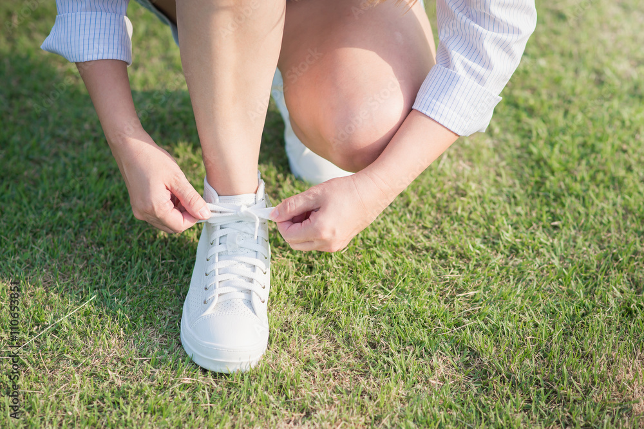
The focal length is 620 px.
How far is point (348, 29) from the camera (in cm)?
78.0
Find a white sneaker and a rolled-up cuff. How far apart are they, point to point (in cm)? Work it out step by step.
White sneaker: at (229, 285), depth ~ 70.9 cm
Rolled-up cuff: at (91, 37), depth ~ 70.0 cm
Difference across the image ~ 32.1 cm
Depth difference = 70.9 - 70.0 = 0.9 cm
Distance = sqrt(difference across the image**2 + depth difference**2) = sqrt(32.1**2 + 0.9**2) = 32.1 cm
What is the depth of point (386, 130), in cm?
73.9
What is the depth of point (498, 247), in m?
0.837
